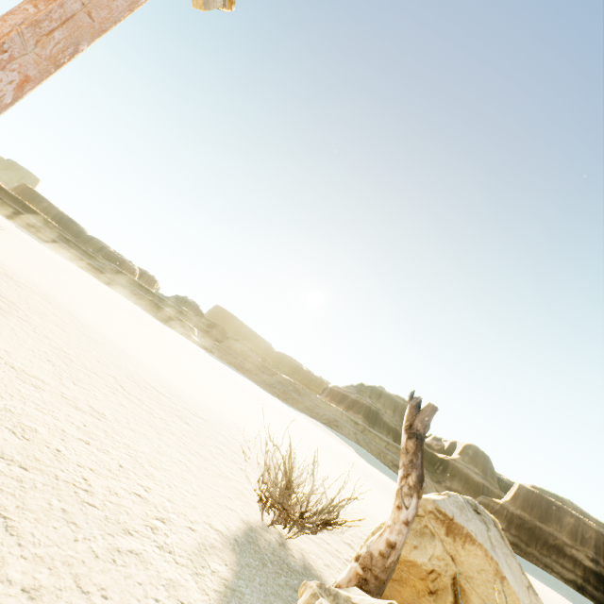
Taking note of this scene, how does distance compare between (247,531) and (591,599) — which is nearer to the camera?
(247,531)

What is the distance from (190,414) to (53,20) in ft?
22.7

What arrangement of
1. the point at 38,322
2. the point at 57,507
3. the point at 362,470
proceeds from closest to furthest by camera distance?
the point at 57,507
the point at 38,322
the point at 362,470

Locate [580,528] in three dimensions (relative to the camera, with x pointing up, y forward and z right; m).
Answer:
(-46.78, 62.25, 57.48)

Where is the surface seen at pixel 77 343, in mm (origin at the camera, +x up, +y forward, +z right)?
(-915, 6582, -4885)

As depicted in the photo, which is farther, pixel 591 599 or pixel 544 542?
pixel 544 542

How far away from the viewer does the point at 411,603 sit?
3.48 m

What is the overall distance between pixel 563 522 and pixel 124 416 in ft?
309

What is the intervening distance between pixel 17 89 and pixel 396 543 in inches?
173

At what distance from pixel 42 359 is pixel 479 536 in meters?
6.32

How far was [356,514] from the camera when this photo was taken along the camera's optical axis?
7.94 meters

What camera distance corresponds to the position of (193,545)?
261cm

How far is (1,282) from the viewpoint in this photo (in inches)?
298

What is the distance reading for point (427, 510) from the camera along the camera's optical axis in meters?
3.81

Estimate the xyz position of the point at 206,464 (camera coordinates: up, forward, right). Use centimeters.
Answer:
(-247, 457, -145)

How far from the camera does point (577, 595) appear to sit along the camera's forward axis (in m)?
48.8

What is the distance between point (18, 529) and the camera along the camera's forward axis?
1.75m

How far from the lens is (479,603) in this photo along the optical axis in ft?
10.7

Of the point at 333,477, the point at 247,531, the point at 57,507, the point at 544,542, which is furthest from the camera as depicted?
the point at 544,542

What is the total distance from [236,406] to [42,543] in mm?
12741

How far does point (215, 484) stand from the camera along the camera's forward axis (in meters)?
4.10

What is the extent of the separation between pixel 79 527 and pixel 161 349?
16.5 metres

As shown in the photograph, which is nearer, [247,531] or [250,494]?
[247,531]
